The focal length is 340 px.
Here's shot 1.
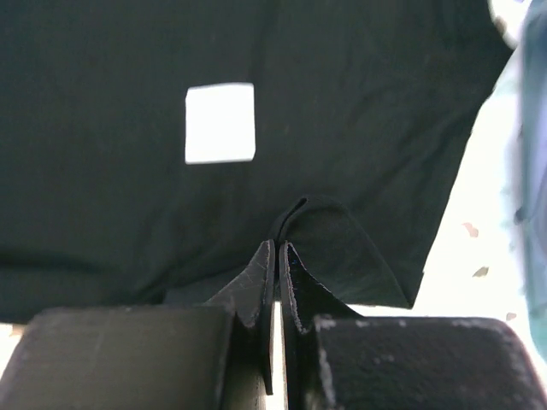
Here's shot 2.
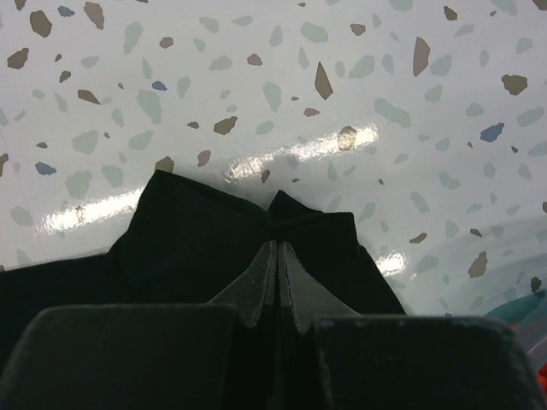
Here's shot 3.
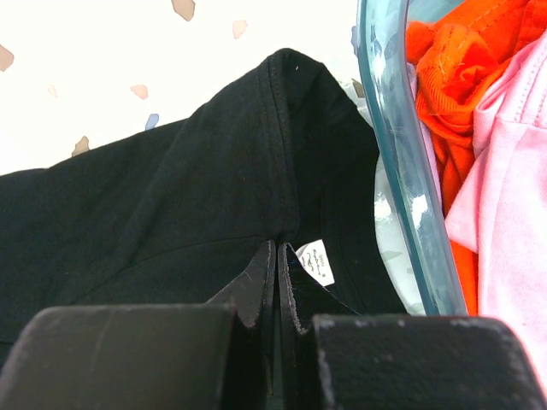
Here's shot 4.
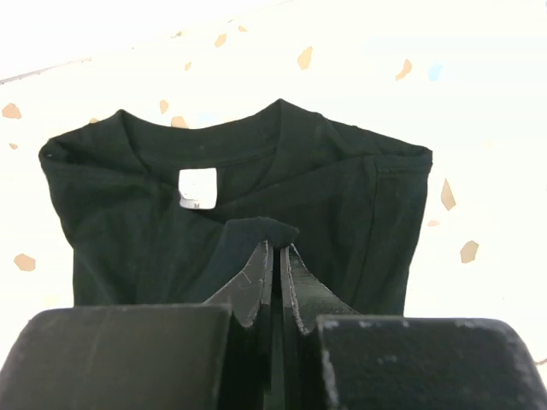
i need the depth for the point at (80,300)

26.8 cm

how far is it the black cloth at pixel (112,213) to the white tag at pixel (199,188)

6.7 cm

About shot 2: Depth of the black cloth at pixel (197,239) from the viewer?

25.4 cm

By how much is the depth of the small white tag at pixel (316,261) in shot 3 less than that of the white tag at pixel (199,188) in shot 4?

4.5 cm

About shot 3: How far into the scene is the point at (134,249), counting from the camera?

19.8 cm

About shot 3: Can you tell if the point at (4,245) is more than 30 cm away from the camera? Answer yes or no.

no

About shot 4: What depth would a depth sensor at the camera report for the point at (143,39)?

26.4 cm

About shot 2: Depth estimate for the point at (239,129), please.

25.2 cm

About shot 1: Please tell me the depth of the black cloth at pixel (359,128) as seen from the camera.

24.1 cm

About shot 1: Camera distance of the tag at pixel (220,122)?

24.0 cm

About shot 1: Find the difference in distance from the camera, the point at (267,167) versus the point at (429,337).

20.9 cm

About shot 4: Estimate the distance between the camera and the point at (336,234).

23.7 cm

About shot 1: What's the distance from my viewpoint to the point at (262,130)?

24.2 cm

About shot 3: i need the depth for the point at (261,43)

18.7 cm

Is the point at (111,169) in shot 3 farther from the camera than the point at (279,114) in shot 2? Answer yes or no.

no

